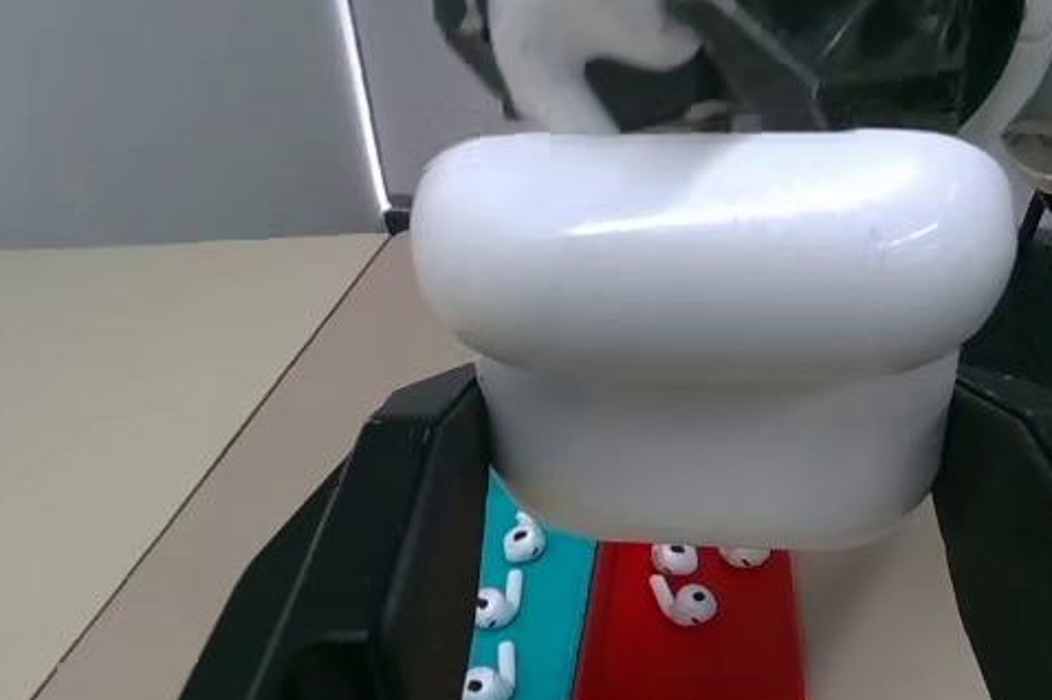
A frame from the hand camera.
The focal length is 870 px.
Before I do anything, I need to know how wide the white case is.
My estimate is 4.4 cm.
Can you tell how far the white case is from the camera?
Somewhere near 7.1 cm.
